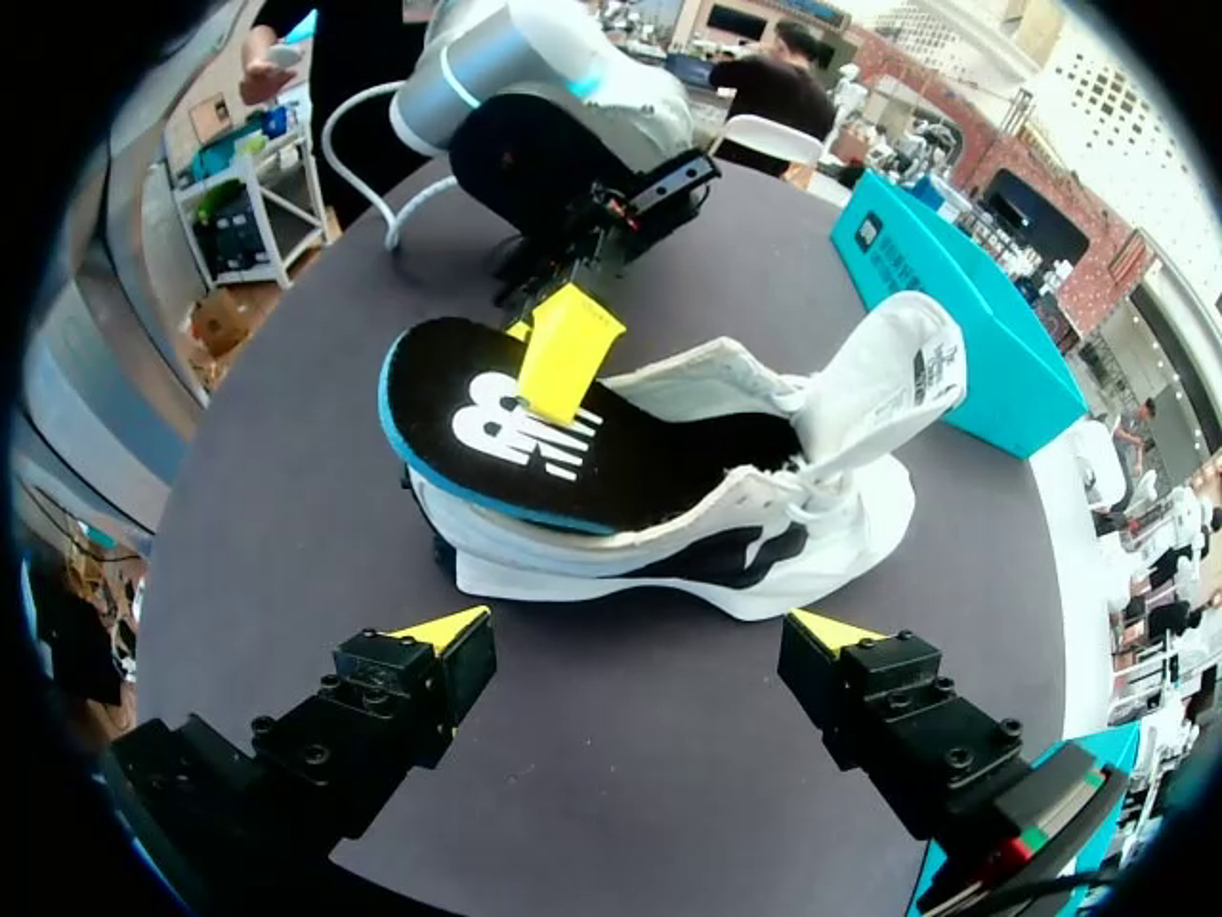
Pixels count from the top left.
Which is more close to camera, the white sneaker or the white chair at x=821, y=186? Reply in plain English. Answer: Should be the white sneaker.
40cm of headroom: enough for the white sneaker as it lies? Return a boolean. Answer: True
